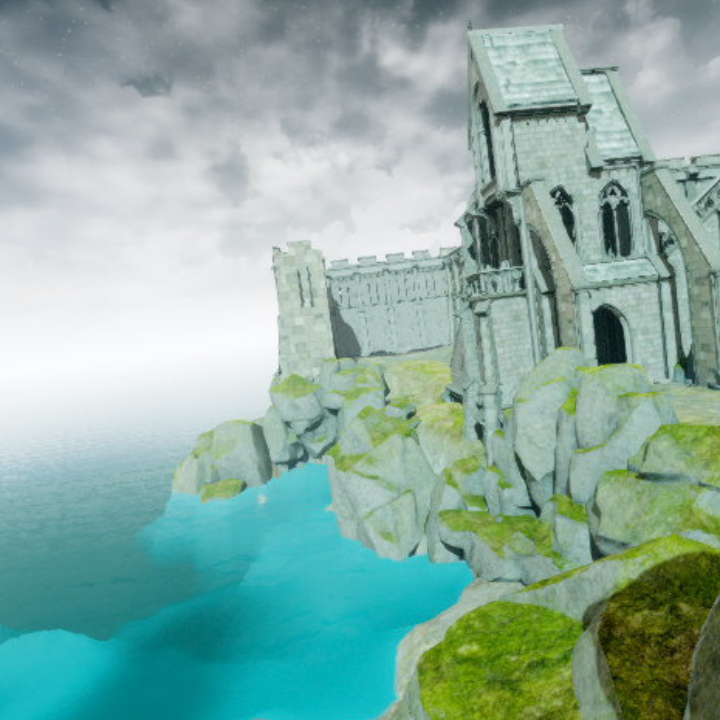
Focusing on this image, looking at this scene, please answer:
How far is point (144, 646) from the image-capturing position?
89.0 feet

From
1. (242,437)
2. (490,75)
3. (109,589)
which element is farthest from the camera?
(109,589)

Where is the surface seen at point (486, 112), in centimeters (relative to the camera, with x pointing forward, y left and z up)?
(2985, -788, 1526)

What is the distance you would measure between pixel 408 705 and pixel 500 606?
5.87 ft

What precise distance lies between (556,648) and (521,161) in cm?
2607

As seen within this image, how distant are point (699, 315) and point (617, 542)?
14796mm

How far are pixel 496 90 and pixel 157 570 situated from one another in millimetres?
42109

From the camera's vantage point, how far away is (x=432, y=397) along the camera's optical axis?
39.2m

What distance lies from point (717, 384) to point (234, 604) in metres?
29.2

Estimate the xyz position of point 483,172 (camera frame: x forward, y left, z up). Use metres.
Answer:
(29.44, -7.57, 11.36)

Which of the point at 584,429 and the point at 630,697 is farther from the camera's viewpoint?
the point at 584,429

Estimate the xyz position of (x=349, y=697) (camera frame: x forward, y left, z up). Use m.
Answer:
(18.82, 0.34, -12.62)

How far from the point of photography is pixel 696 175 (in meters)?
29.8

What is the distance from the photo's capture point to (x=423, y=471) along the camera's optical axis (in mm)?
29542

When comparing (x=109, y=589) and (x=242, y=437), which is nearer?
(x=242, y=437)

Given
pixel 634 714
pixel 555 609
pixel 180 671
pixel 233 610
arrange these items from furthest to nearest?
pixel 233 610, pixel 180 671, pixel 555 609, pixel 634 714

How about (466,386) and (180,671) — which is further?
(466,386)

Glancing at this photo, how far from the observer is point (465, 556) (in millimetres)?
23909

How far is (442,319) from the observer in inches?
2489

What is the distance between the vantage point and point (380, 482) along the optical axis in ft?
93.6

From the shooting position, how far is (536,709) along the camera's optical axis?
4.96 m

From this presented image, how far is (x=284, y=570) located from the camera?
30393mm

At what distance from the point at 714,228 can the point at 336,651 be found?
101 ft
